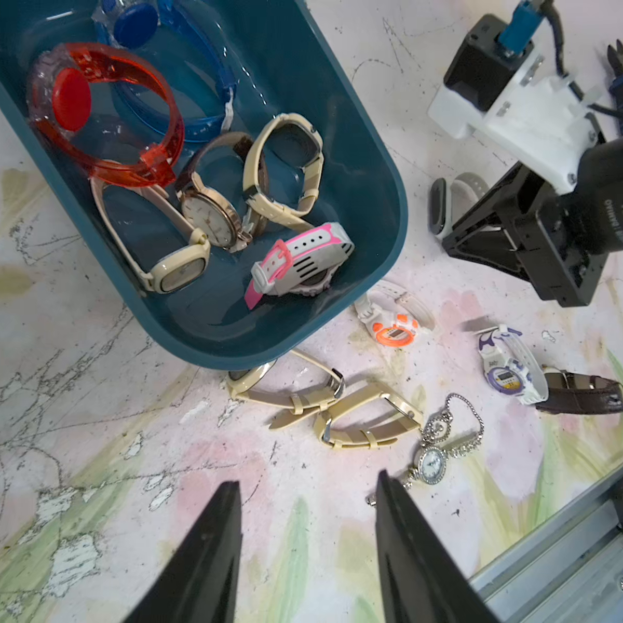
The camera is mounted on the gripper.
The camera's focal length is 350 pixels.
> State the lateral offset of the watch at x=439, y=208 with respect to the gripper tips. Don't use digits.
right one hundred seven millimetres
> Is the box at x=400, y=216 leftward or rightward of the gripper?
right
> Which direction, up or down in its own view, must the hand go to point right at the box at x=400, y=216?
up
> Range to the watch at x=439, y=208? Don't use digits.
two hundred eighty-seven millimetres
